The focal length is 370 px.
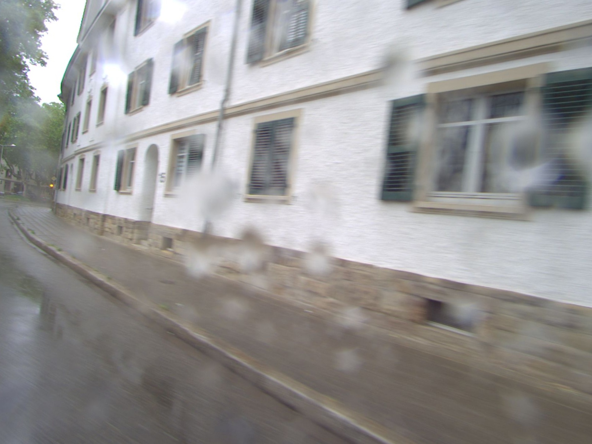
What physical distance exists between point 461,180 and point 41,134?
78117 mm

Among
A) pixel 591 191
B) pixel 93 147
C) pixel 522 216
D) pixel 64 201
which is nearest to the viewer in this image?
pixel 591 191

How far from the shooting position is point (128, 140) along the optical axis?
45.2ft

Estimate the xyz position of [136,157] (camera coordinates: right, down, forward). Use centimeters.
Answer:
(-569, -220, 1299)

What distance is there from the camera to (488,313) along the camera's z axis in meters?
4.52

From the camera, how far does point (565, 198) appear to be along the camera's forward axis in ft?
13.5

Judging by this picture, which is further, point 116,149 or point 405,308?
point 116,149

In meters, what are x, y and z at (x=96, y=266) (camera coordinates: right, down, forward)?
(-4.52, 0.96, 8.15)

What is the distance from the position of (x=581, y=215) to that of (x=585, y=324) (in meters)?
1.14

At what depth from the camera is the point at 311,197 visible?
22.2 feet

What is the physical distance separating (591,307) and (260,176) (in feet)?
19.1

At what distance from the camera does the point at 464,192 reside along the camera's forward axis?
5.21m

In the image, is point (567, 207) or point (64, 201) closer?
point (567, 207)

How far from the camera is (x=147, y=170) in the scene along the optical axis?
1255 centimetres

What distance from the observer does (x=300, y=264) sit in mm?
6734

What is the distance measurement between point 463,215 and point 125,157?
12862 millimetres

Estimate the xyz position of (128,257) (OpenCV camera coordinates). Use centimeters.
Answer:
(-464, 94, 1003)

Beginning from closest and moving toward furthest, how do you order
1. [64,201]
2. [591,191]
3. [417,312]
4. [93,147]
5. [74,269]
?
[591,191] → [417,312] → [74,269] → [93,147] → [64,201]

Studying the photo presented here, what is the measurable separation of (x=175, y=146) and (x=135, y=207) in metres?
3.06

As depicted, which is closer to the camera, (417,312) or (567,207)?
(567,207)

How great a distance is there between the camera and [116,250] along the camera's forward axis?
11060mm

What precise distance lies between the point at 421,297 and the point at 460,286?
0.56 metres

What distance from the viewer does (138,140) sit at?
13078 millimetres
